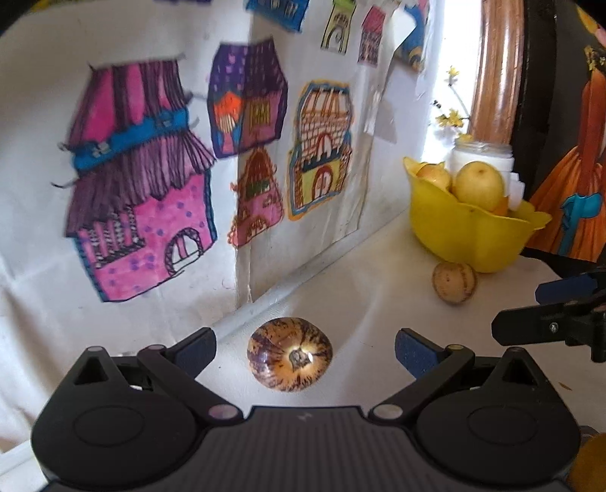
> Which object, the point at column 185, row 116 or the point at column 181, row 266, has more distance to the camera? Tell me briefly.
the point at column 181, row 266
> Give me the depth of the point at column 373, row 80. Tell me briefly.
Roughly 21.4 centimeters from the viewpoint.
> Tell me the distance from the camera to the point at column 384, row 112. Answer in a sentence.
I'd estimate 27.1 centimeters.
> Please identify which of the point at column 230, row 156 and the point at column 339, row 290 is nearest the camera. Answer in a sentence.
The point at column 230, row 156 is closer to the camera.
